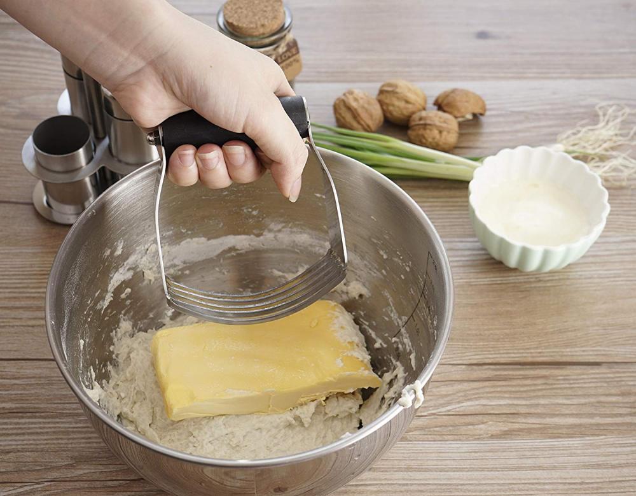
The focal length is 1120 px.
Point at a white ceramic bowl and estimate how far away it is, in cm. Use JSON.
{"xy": [550, 174], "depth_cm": 82.0}
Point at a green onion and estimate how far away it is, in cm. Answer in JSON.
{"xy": [394, 155], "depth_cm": 84.1}
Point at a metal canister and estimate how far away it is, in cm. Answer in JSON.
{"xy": [63, 167], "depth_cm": 78.3}
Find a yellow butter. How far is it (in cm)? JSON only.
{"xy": [261, 363], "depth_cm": 71.1}
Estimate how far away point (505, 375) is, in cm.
73.8
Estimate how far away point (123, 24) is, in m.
0.619
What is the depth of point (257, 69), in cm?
65.0
